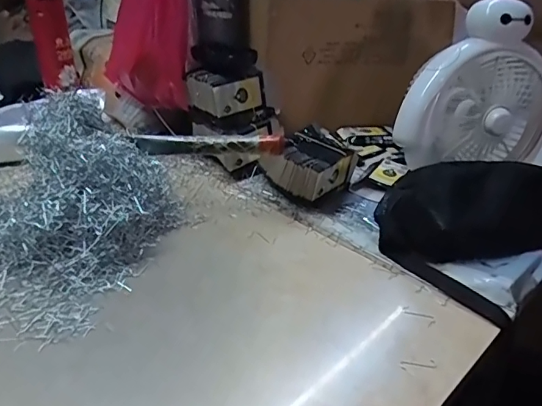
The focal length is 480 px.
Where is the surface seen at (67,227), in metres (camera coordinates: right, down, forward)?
(-0.224, 0.027, 0.524)

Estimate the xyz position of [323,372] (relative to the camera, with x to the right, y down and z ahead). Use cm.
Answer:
(4.7, 15.2, 42.5)

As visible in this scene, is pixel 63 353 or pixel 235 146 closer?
pixel 63 353

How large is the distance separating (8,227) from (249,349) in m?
0.304

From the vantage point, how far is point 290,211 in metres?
0.667

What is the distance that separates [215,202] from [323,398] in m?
0.348

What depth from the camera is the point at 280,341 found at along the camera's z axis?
0.452 meters

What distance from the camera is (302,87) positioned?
0.948 m

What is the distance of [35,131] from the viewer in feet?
1.842

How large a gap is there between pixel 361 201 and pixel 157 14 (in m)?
0.422

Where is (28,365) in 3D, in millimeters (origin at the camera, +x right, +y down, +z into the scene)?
(-212, 142, 416)

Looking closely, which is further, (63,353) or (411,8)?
(411,8)

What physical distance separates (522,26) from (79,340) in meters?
0.647

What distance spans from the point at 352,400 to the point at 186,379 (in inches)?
5.69

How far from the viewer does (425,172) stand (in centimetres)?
59.9

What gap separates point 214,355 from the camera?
440 mm

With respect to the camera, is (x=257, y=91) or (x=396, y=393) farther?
(x=257, y=91)

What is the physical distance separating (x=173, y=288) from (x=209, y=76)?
33.8 centimetres

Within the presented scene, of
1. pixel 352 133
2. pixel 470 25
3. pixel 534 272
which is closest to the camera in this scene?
pixel 534 272

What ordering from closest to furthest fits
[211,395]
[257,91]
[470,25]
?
[211,395] < [470,25] < [257,91]

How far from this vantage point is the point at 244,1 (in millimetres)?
806

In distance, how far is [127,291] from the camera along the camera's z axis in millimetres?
507

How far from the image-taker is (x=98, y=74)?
0.937 metres
